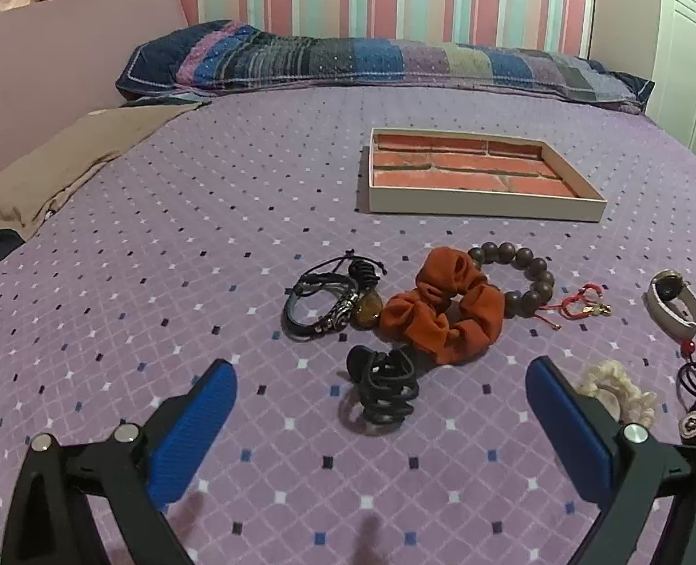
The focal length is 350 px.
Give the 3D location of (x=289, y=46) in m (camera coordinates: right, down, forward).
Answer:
(-0.245, -0.899, 1.128)

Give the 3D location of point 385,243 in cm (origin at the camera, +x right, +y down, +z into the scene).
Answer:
(3.9, -4.1, 37.0)

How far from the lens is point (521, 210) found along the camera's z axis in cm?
39.8

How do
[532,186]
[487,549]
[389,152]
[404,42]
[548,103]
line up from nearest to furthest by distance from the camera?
[487,549] < [532,186] < [389,152] < [548,103] < [404,42]

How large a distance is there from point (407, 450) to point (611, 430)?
0.524 ft

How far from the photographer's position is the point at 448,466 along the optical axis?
0.641ft

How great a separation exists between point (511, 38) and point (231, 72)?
1.419m

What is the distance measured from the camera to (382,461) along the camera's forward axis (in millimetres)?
201

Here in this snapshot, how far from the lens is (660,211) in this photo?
16.78 inches

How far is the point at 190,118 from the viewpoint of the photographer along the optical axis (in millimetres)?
832

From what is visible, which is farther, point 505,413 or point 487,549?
point 505,413

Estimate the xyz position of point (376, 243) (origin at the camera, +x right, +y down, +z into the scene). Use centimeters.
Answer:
(3.0, -4.1, 37.0)

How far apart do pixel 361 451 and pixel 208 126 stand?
0.816 metres

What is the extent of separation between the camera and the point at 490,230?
38.6 cm

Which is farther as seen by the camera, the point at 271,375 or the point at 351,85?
the point at 351,85

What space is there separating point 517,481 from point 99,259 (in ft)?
1.561

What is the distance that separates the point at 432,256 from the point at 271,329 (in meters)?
0.142

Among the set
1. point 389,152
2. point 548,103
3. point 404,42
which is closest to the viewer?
point 389,152

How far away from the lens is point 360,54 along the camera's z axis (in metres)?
1.037

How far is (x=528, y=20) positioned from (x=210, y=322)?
201.1cm

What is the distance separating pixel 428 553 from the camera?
157 millimetres

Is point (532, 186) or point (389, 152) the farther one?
point (389, 152)

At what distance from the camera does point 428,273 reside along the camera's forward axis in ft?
0.882
